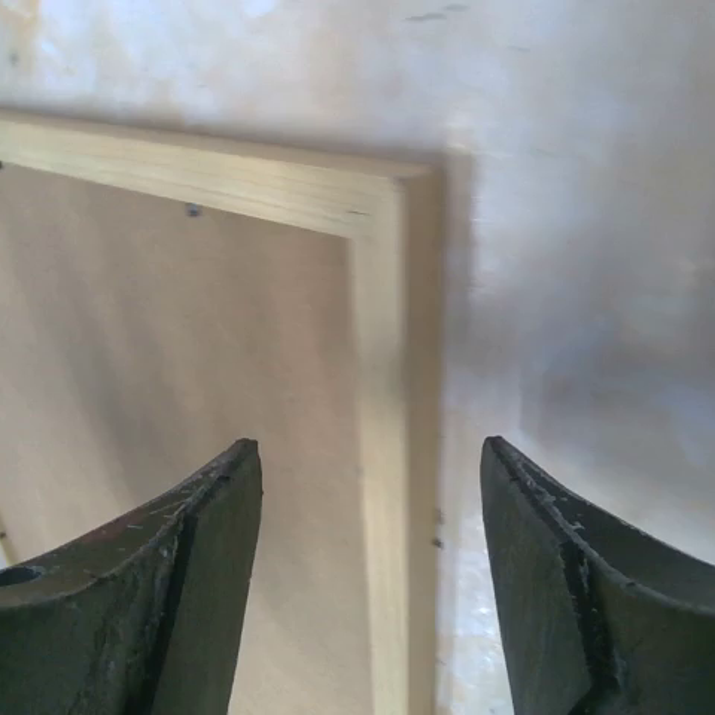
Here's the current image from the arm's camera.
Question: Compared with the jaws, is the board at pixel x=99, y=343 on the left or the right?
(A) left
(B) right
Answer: (A)

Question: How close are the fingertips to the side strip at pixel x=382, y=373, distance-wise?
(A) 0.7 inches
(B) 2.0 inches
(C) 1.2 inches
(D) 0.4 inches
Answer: (C)

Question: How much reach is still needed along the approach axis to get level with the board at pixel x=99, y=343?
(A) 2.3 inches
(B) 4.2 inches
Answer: (B)

